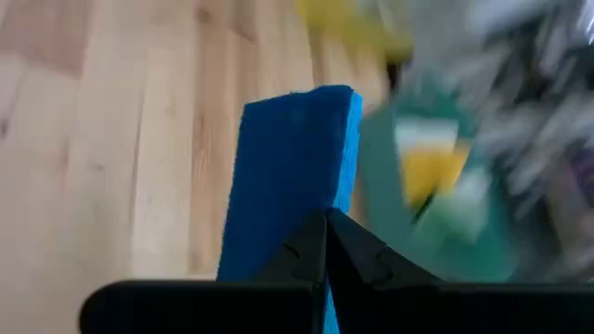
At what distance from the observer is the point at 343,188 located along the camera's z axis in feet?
0.39

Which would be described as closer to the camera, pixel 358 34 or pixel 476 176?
pixel 476 176

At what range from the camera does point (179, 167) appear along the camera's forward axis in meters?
0.26

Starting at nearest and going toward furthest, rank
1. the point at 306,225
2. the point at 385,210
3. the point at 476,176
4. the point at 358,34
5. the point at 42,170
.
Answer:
the point at 306,225 < the point at 42,170 < the point at 385,210 < the point at 476,176 < the point at 358,34

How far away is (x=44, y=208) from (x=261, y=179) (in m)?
0.15

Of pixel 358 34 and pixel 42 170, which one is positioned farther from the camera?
pixel 358 34

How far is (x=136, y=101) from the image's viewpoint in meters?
0.25

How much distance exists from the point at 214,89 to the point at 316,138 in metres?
0.22

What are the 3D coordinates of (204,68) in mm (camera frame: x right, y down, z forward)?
(-94, -103, 305)

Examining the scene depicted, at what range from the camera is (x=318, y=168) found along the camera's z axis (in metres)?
0.12

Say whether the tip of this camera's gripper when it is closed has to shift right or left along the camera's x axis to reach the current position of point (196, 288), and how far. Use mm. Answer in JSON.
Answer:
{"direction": "left", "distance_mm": 23}

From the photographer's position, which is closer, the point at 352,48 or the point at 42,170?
the point at 42,170

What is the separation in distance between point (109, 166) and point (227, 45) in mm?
188

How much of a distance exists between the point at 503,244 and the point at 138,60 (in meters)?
0.52

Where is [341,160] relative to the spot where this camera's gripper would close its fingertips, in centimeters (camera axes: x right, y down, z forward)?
(0.6, -2.2, 0.4)

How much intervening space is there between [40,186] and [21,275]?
0.175 ft

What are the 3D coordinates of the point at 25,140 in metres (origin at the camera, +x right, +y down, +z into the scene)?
(-0.173, -0.018, 0.190)

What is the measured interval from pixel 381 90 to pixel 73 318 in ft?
1.81

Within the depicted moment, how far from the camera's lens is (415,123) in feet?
1.43

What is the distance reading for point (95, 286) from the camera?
197 mm

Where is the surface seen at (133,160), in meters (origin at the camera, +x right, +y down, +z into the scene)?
(-0.128, -0.007, 0.233)

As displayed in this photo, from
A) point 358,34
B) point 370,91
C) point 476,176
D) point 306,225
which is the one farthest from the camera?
point 370,91

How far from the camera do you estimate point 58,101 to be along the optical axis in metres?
0.21

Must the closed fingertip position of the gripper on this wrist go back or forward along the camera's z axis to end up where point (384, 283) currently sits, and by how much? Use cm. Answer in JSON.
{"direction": "back", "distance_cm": 5.1}

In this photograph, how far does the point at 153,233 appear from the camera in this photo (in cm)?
23.1

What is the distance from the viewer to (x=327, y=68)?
467 mm

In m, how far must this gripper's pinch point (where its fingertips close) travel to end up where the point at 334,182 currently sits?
0.01
